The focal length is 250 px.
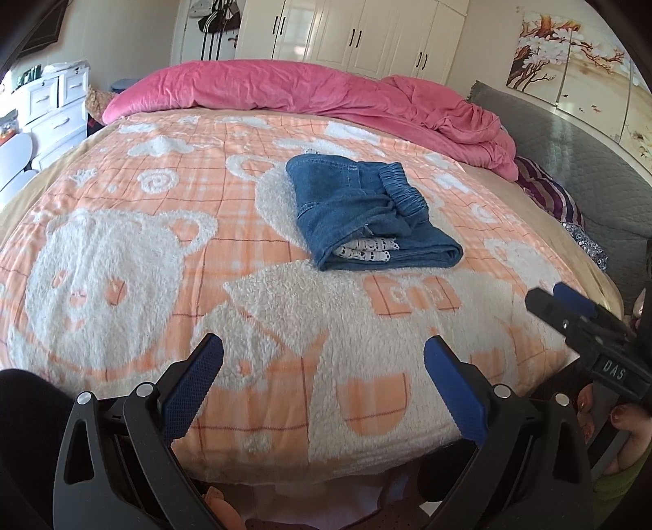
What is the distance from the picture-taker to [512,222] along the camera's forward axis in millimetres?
453

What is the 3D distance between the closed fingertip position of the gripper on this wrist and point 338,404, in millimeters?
61

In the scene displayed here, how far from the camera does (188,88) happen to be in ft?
1.859

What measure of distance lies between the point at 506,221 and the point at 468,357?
41.2 centimetres

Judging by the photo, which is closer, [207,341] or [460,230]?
[207,341]

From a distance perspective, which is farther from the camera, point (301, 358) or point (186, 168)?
point (186, 168)

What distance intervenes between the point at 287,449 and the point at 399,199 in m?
0.249

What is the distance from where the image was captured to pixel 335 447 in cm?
13.7

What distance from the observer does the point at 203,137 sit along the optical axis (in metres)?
0.404

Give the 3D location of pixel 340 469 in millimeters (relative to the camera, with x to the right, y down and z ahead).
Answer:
(12, 149, 141)

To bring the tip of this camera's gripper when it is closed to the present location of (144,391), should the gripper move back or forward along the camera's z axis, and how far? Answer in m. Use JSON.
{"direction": "back", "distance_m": 0.070}

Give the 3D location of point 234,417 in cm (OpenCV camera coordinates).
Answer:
(-5.6, 9.4, 12.9)

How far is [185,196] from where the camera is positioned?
259 mm

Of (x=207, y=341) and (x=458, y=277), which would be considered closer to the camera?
(x=207, y=341)

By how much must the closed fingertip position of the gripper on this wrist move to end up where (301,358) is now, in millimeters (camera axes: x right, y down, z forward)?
(-15, 26, 31)

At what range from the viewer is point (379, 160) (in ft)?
1.570

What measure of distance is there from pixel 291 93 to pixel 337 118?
0.185m

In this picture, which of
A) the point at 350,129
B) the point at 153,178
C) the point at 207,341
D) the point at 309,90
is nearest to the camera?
the point at 207,341

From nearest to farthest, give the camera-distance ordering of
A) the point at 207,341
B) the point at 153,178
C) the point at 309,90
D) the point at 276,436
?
the point at 207,341 < the point at 276,436 < the point at 153,178 < the point at 309,90

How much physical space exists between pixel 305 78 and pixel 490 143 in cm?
82.9

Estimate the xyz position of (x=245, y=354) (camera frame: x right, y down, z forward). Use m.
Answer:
(-0.052, 0.057, 0.154)

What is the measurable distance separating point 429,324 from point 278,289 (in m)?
0.132

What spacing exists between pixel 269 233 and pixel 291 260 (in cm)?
4.0

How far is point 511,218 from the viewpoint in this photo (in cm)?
47.5

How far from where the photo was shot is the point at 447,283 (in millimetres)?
244

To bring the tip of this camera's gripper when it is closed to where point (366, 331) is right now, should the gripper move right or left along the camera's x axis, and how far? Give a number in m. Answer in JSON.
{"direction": "right", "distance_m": 0.033}

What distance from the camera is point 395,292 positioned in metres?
0.220
